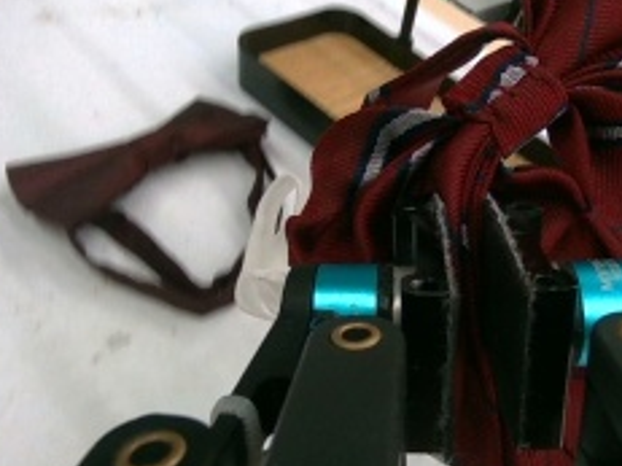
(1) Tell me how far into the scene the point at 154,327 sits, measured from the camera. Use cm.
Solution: I'd say 25 cm.
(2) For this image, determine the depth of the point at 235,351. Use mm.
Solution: Depth: 249 mm.
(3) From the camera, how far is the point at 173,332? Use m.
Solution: Roughly 0.25 m from the viewpoint.
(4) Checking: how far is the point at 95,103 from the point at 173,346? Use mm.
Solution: 163 mm
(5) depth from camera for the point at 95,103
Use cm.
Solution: Looks like 34 cm.
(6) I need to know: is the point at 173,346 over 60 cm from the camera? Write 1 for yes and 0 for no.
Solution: 0
